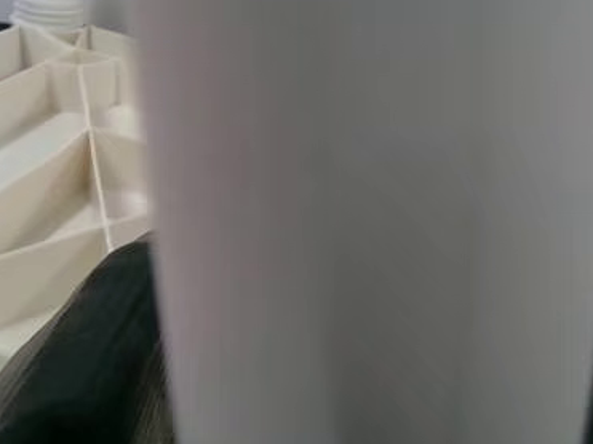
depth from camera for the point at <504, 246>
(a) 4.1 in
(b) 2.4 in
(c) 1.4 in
b
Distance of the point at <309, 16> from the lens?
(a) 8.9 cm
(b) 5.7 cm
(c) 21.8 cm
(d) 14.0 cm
b
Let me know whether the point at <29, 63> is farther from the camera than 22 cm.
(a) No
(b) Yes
b
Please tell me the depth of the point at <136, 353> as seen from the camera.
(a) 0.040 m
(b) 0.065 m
b
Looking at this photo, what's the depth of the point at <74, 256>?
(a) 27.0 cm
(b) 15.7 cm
a
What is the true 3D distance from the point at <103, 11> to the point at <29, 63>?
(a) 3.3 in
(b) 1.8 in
a
